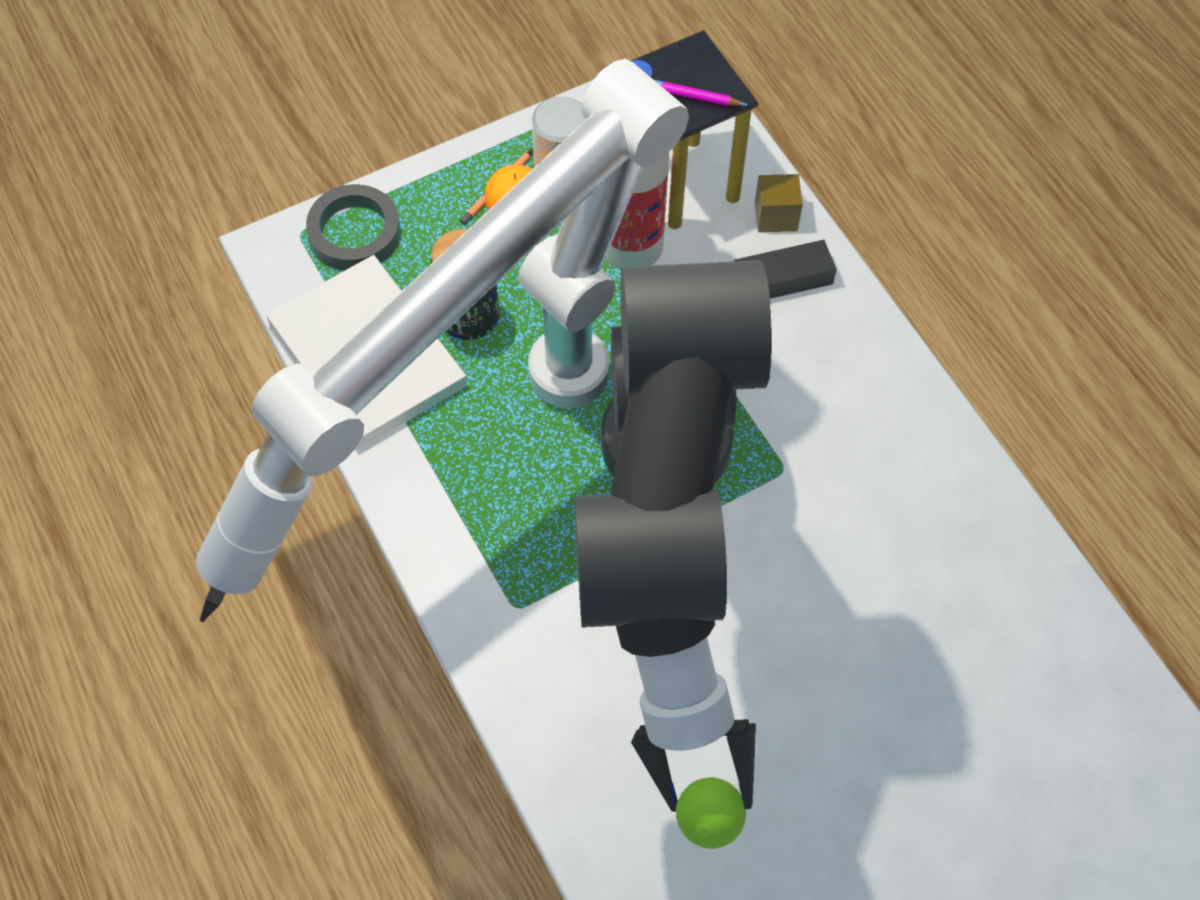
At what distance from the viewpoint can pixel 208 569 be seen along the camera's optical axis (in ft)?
4.925

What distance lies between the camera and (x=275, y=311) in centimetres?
180.6

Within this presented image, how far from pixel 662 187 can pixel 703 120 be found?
0.084 meters

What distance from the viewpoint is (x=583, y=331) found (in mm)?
1677

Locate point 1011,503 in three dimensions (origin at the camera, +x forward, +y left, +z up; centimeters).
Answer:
(172.3, -44.3, -5.8)

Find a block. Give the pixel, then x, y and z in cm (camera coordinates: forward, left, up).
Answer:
(797, 268), at (182.6, -22.5, 20.7)

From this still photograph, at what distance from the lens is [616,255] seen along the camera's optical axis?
1.839m

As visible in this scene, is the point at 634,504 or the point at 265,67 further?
the point at 265,67

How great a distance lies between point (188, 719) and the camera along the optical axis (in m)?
2.453

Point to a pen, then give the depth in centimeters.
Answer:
[700,94], 174.2 centimeters

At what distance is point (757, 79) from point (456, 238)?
4.836 feet

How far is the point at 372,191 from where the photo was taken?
1.883 meters

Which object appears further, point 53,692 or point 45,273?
point 45,273

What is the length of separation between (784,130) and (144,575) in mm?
1404

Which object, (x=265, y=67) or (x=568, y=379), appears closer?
(x=568, y=379)

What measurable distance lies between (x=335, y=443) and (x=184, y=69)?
6.196ft

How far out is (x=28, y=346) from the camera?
9.064ft

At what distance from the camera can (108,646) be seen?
8.228ft

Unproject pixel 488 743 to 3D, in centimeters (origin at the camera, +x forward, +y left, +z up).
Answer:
(159.7, 11.1, -29.3)
